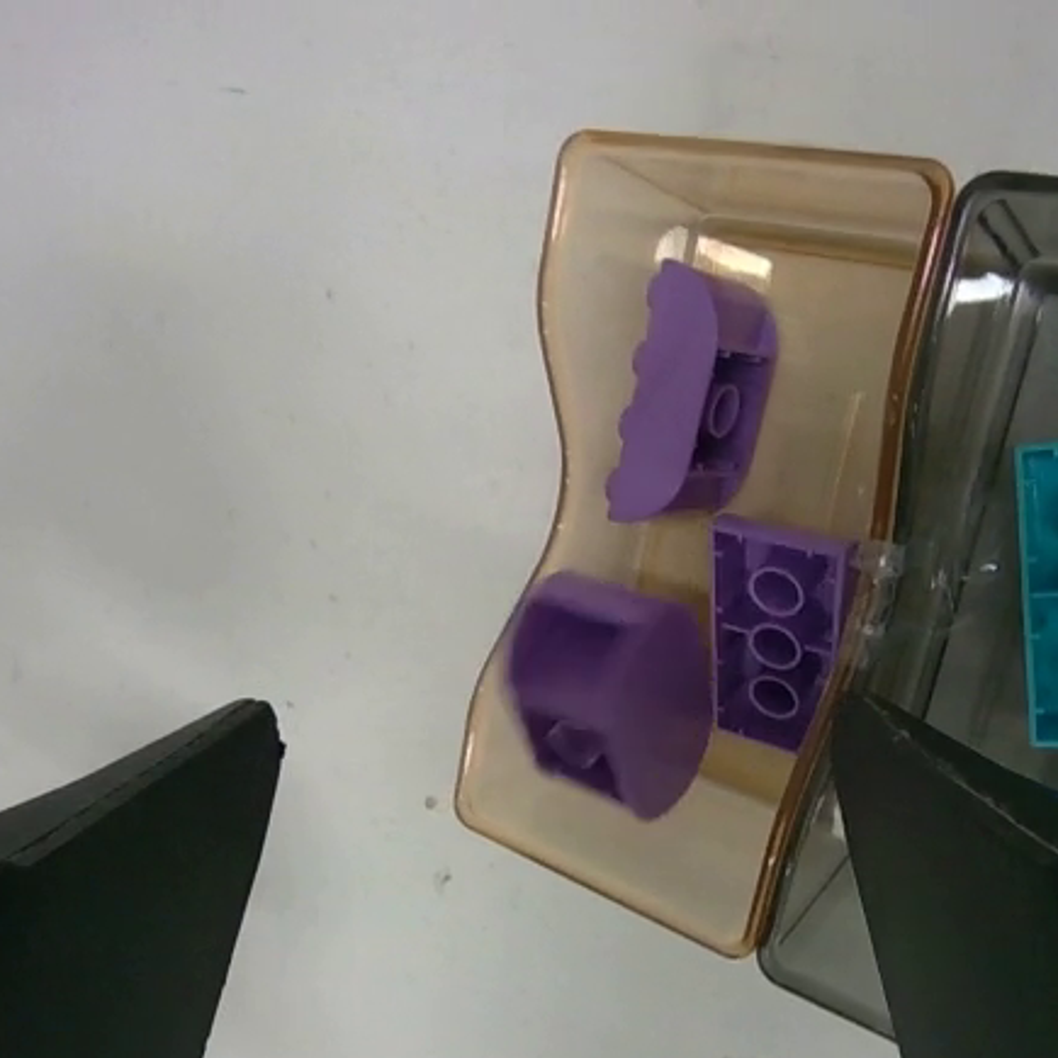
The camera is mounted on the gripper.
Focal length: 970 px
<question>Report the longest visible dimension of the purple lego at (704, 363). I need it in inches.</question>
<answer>2.1</answer>
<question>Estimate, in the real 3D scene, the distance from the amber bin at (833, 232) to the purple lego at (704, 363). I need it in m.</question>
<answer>0.050</answer>
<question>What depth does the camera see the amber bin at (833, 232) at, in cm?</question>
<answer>23.1</answer>
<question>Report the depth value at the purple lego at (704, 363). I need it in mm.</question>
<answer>218</answer>
